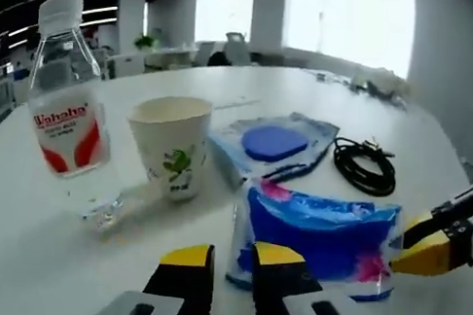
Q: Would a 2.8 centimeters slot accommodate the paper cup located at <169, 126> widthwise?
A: no
